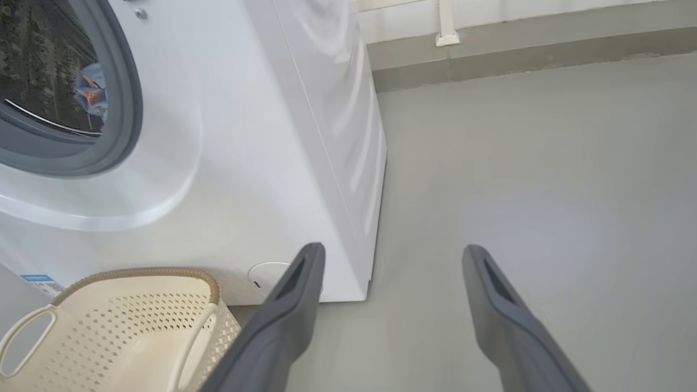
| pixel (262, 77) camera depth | 293 mm. |
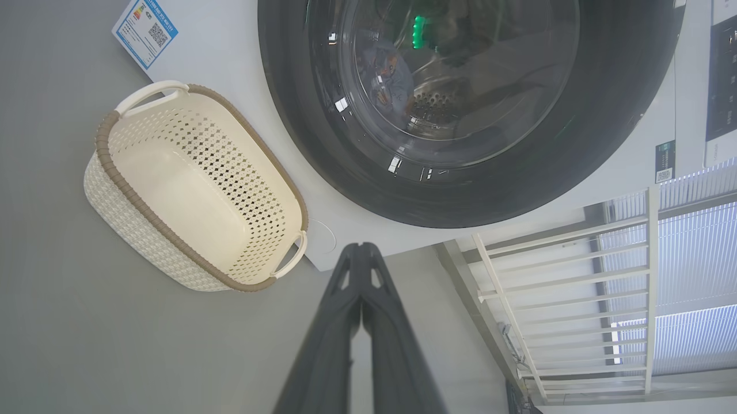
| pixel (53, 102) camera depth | 350 mm. |
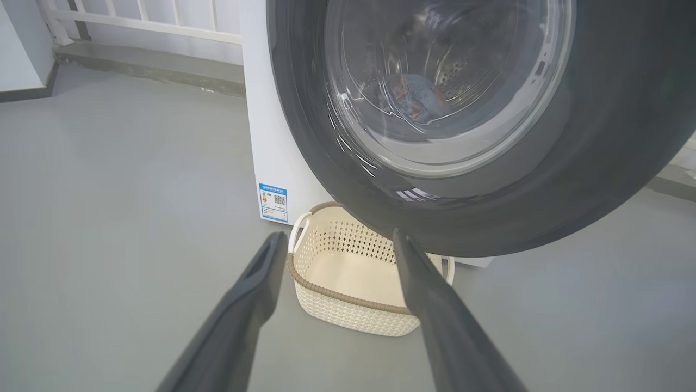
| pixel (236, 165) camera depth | 838 mm. |
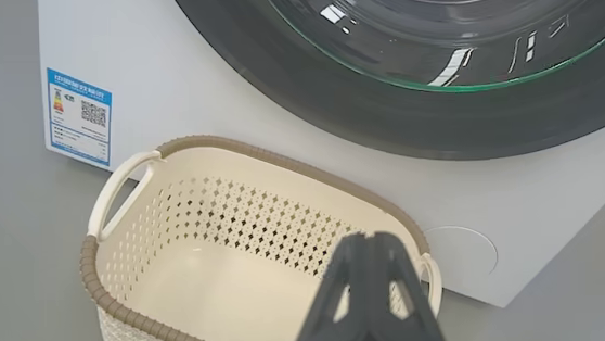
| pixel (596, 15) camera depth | 369 mm. |
